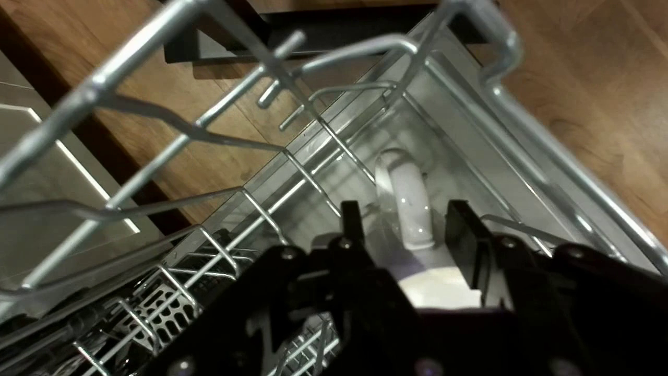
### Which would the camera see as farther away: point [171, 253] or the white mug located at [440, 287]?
point [171, 253]

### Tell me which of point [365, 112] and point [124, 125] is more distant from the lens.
point [124, 125]

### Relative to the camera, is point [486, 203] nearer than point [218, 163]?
yes

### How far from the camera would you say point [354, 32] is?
about 73.8 cm

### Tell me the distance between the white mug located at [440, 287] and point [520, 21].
about 81.7 cm

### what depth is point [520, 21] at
about 79.3 cm

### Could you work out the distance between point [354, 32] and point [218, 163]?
about 41.5 cm

